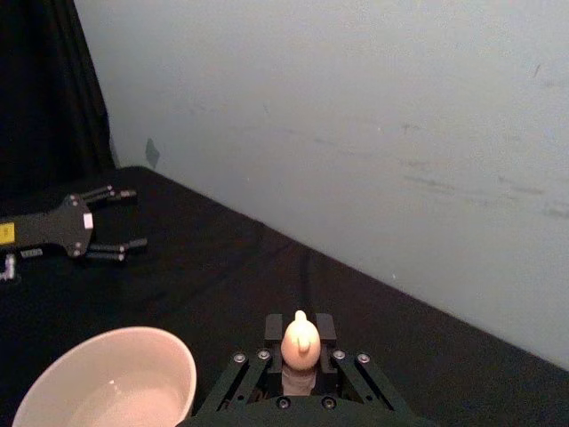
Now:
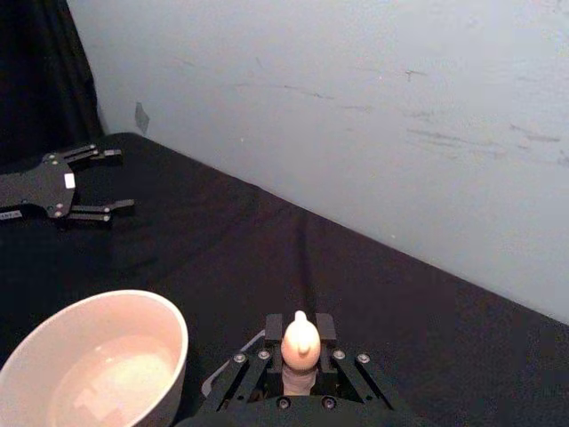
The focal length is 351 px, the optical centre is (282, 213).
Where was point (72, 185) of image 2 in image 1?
[90, 225]
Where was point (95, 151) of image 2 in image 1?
[112, 192]
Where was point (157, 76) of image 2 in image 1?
[169, 115]
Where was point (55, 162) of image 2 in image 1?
[75, 203]
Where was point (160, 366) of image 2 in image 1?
[169, 402]
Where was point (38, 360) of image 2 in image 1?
[55, 395]
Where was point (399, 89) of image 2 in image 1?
[396, 140]
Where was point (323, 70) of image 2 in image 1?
[326, 119]
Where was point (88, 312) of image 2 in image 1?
[103, 348]
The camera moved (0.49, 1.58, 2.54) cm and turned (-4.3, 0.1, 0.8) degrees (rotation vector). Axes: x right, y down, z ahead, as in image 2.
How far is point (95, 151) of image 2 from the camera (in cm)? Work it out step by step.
Match in image 1: (112, 192)
Lens distortion: small
Corrected for the turn = (112, 192) rotated by (4.3, -0.1, -0.8) degrees = (110, 168)
Shift in y = 168 - 151 = 17 px
Pixels from centre = 168 - 213 = -45 px
Depth = (focal length * move down - pixels from centre * move ahead) / shift = (351 * 1.58 - (-45) * 2.54) / 17 = (554.58 - (-114.3)) / 17 = 668.88 / 17 = 39.3 cm
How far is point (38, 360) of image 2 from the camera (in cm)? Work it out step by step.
Match in image 1: (55, 395)
Lens distortion: small
Corrected for the turn = (55, 395) rotated by (4.3, -0.1, -0.8) degrees = (64, 366)
Shift in x = 64 - 38 = 26 px
Pixels from centre = 64 - 282 = -218 px
Depth = (focal length * move right - pixels from centre * move ahead) / shift = (351 * 0.49 - (-218) * 2.54) / 26 = (171.99 - (-553.72)) / 26 = 725.71 / 26 = 27.9 cm
